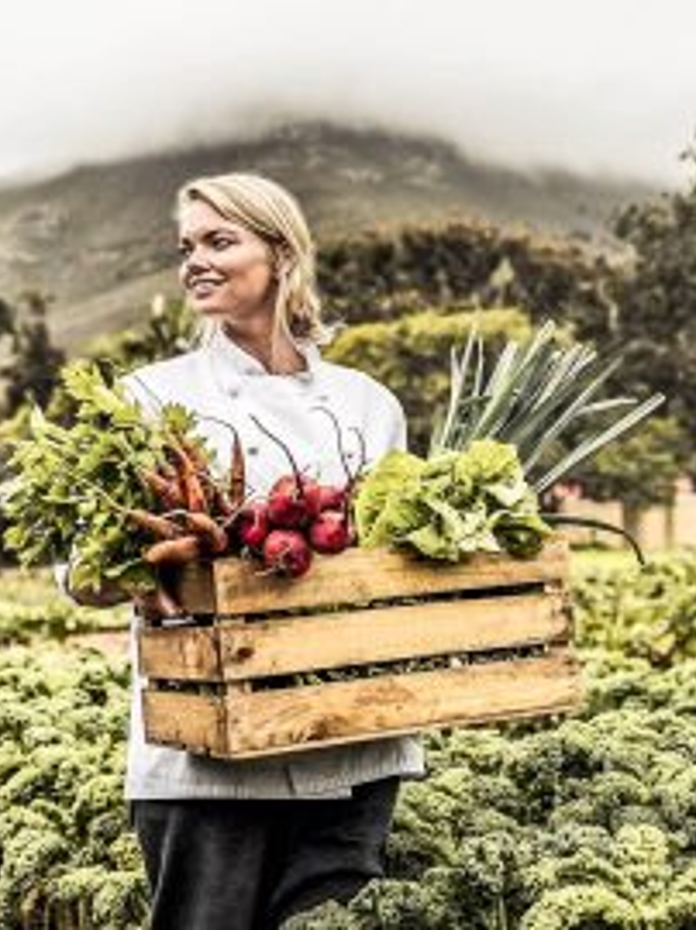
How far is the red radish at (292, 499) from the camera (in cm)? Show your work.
Edge pixels: (289, 476), (289, 529)
Actual span ≈ 7.9 cm
Span in the image = 529 - 476 = 53 px
Focal length ≈ 1780 px
Distance = focal length × actual span / span in the image = 1780 × 7.9 / 53 = 265.3 cm
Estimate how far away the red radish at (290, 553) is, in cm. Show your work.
Edge pixels: (262, 553), (312, 553)
Actual span ≈ 7.3 cm
Span in the image = 312 - 262 = 50 px
Distance = focal length × actual span / span in the image = 1780 × 7.3 / 50 = 259.9 cm
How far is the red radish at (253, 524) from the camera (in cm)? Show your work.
Edge pixels: (253, 503), (253, 552)
Actual span ≈ 7.2 cm
Span in the image = 552 - 503 = 49 px
Distance = focal length × actual span / span in the image = 1780 × 7.2 / 49 = 261.6 cm
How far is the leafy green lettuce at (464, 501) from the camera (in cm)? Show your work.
Edge pixels: (353, 512), (537, 496)
Actual span ≈ 28.5 cm
Span in the image = √((537 - 353)² + (512 - 496)²) = 185 px
Distance = focal length × actual span / span in the image = 1780 × 28.5 / 185 = 274.2 cm
